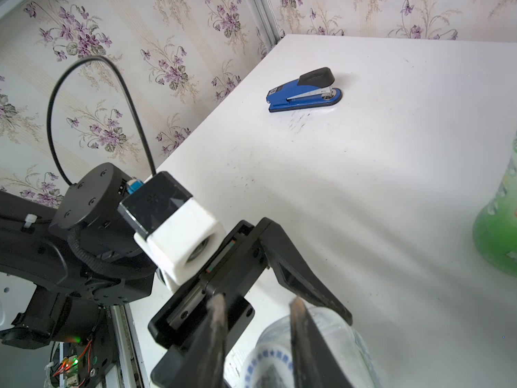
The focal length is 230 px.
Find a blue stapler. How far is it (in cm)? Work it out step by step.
Pixel: (310, 91)
Edges: (270, 105), (332, 84)
Apparent span = √((332 − 270)² + (105 − 84)²) = 65 px
Physical span ≈ 13.4 cm
Depth = focal length × physical span ÷ apparent span = 230 × 13.4 ÷ 65 = 47.4 cm
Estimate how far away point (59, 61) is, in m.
0.499
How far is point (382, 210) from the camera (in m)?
0.304
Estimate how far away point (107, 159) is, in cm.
62.6
